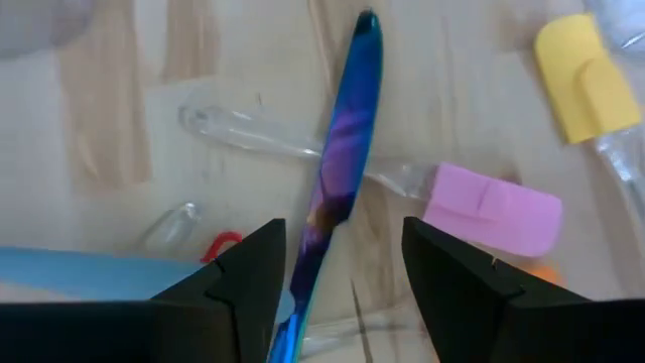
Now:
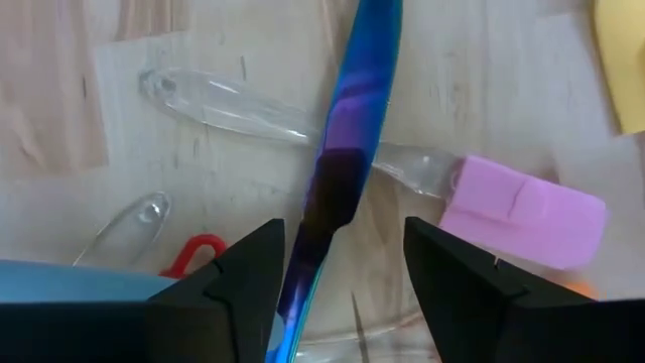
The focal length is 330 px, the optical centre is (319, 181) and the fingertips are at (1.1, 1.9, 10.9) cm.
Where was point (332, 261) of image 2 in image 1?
[333, 254]
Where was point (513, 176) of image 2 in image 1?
[479, 179]
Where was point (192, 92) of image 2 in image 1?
[220, 121]
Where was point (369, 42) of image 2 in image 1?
[357, 78]
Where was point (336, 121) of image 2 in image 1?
[333, 141]
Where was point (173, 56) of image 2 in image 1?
[205, 94]
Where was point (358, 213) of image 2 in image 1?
[353, 213]
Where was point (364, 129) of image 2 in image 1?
[356, 147]
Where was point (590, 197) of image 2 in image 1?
[546, 195]
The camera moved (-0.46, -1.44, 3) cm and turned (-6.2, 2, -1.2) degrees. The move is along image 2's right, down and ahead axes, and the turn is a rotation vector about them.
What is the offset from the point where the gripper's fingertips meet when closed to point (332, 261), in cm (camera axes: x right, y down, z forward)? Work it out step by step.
Same point in image 1: (333, 254)
Lens distortion: small
Corrected for the turn = (333, 254) rotated by (6.2, -2, 1.2) degrees = (320, 217)
Disparity in y = 217 - 261 = -44 px
Pixels from centre = 217 - 181 = 36 px
Depth = (focal length * move down - pixels from centre * move ahead) / disparity = (330 * (-1.44) - 36 * 3) / (-44) = (-475.2 - 108) / (-44) = -583.2 / (-44) = 13.3 cm
Right of the camera = (x - centre x) * depth / focal length = (332 - 319) * 13.3 / 330 = 0.5 cm
Down from the camera = (y - centre y) * depth / focal length = (261 - 181) * 13.3 / 330 = 3.2 cm
From the fingertips = (right, down, depth) - fingertips = (0.5, 3.2, 13.3) - (1.1, 1.9, 10.9) = (-0.6, 1.3, 2.4) cm
If I closed now, would that point be between the fingertips? no
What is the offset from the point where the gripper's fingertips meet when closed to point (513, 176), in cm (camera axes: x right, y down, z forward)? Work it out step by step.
Same point in image 1: (479, 179)
Lens distortion: small
Corrected for the turn = (479, 179) rotated by (6.2, -2, 1.2) degrees = (466, 147)
Disparity in x = 466 - 513 = -47 px
Pixels from centre = 466 - 319 = 147 px
Depth = (focal length * move right - pixels from centre * move ahead) / disparity = (330 * (-0.46) - 147 * 3) / (-47) = (-151.8 - 441) / (-47) = -592.8 / (-47) = 12.6 cm
Right of the camera = (x - centre x) * depth / focal length = (513 - 319) * 12.6 / 330 = 7.4 cm
Down from the camera = (y - centre y) * depth / focal length = (176 - 181) * 12.6 / 330 = -0.2 cm
From the fingertips = (right, down, depth) - fingertips = (7.4, -0.2, 12.6) - (1.1, 1.9, 10.9) = (6.3, -2.1, 1.7) cm
If I closed now, would that point be between the fingertips? no
